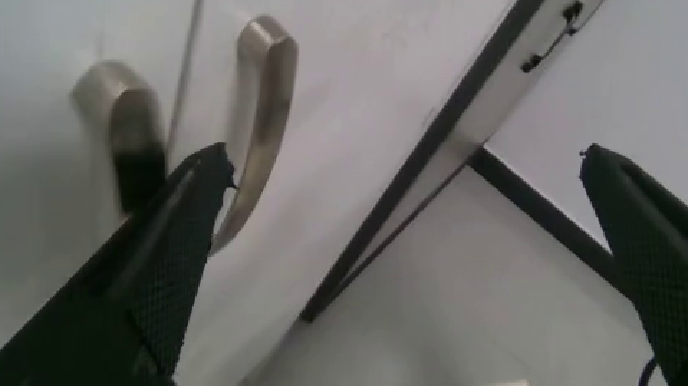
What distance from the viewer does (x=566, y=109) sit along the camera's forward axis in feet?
3.09

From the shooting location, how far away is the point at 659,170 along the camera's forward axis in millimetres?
904

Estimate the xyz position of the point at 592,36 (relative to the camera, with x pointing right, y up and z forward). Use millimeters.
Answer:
(461, 292, 832)

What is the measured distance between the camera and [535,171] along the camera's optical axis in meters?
1.05

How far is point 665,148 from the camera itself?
884 mm

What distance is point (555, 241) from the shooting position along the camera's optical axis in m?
1.12

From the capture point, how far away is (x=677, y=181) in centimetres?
89.1

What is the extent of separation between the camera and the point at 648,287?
0.10 m

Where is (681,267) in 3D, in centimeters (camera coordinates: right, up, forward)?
(6.3, -1.4, 8.4)

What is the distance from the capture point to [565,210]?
3.477ft

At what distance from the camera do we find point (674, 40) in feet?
2.60

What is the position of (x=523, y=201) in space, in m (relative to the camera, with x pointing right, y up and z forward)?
(0.430, -0.020, 1.105)
